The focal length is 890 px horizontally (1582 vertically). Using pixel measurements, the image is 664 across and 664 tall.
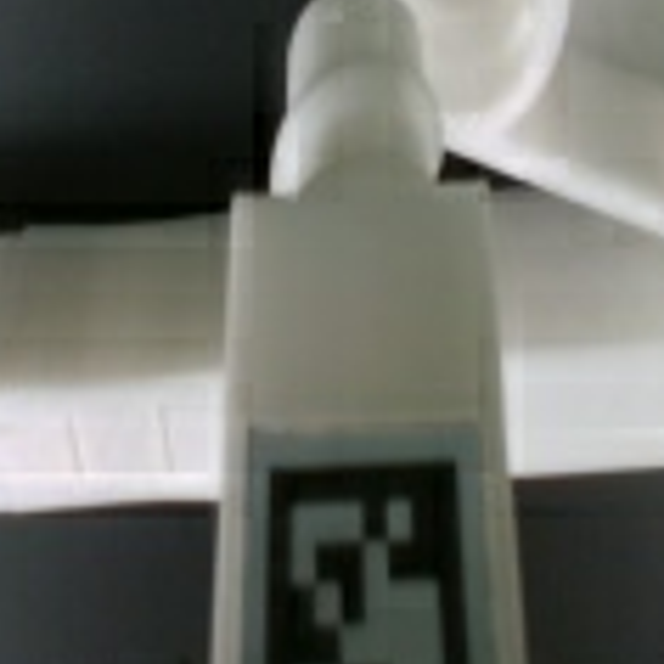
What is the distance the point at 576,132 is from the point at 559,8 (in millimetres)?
25

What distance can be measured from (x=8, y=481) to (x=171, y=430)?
38mm

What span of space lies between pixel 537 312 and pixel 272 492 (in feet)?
0.380

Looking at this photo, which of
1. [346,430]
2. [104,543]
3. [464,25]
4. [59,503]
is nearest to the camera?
[346,430]

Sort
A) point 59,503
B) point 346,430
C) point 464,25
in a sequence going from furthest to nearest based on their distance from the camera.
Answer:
point 59,503, point 464,25, point 346,430

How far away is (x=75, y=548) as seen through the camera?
0.817 feet

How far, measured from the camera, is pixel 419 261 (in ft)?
0.278

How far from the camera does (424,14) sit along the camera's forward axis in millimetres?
172

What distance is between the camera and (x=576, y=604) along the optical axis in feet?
0.844

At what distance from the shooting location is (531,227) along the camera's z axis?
0.632 feet

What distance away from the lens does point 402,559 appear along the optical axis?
0.076 meters

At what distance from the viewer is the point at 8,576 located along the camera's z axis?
0.254 metres

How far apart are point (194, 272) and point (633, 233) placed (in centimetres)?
9.4

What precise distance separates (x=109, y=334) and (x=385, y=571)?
0.409ft

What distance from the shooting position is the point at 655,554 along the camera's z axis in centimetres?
24.9

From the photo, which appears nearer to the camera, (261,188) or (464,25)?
(464,25)

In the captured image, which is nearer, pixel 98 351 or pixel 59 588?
pixel 98 351

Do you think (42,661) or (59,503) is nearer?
(59,503)

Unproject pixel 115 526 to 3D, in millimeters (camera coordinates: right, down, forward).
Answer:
(-60, 30, 246)

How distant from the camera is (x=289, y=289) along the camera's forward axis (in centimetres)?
8.4

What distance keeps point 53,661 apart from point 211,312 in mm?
115

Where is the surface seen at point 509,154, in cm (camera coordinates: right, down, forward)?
(3.2, -1.8, 16.2)

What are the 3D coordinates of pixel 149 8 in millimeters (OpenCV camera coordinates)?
(-38, -38, 183)
